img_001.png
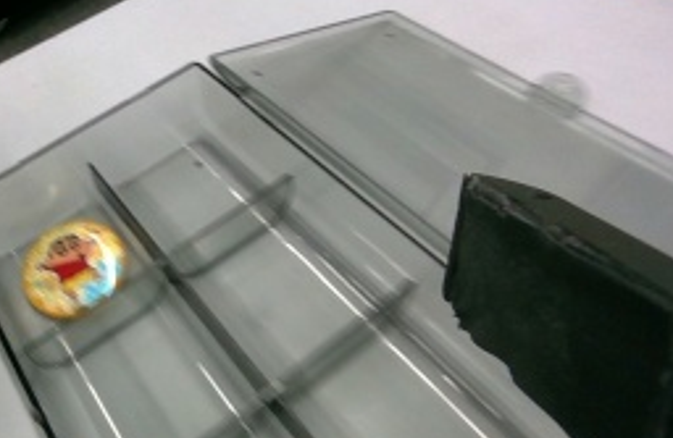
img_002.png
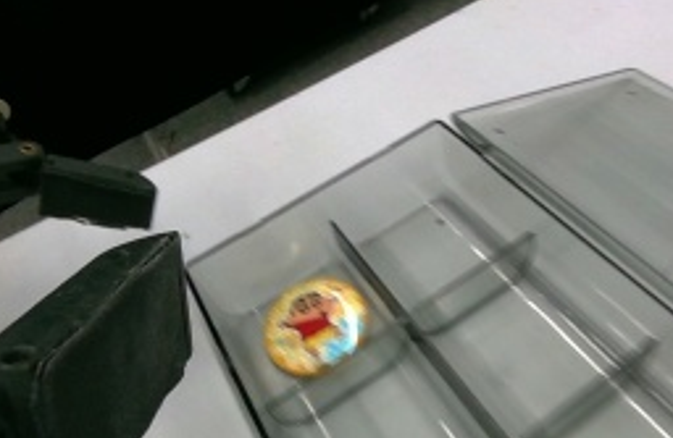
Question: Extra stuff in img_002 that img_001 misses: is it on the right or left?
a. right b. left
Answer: b

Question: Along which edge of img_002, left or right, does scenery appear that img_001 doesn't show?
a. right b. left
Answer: b

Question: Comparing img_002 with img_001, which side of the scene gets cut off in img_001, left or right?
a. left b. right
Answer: a

